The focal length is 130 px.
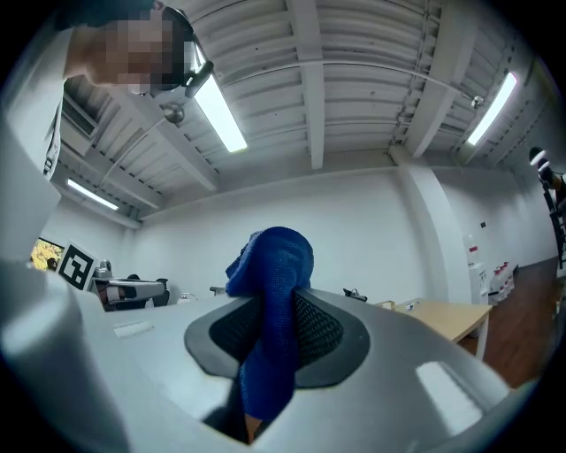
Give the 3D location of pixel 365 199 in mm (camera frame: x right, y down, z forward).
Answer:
(997, -298, 1462)

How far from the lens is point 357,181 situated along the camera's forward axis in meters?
1.55

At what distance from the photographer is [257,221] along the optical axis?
1631mm

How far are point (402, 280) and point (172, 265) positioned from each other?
9.939 ft

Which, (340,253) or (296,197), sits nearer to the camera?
(340,253)

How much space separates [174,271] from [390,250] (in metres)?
2.87

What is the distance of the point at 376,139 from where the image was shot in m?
1.42

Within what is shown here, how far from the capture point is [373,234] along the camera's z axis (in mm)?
1320

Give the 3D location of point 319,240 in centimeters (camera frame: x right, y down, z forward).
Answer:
(39.5, 17.6, 142.3)

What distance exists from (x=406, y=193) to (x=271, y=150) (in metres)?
1.86

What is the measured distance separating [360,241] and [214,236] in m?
1.80

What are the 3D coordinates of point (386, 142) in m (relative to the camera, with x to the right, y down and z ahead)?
(1.457, -1.158, 1.429)

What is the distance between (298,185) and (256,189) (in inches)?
22.60

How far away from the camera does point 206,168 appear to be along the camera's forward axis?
1.60m

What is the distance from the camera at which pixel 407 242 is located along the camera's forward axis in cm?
120.1

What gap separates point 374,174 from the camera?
1541mm

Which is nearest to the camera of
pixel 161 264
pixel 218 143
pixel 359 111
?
pixel 359 111

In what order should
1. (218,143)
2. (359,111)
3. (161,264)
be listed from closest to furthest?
(359,111) < (218,143) < (161,264)

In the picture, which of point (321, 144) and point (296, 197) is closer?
point (321, 144)

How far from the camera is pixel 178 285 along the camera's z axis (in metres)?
1.55

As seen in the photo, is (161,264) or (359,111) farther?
(161,264)

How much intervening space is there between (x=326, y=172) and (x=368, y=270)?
1.24 metres

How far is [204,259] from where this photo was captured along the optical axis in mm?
1602
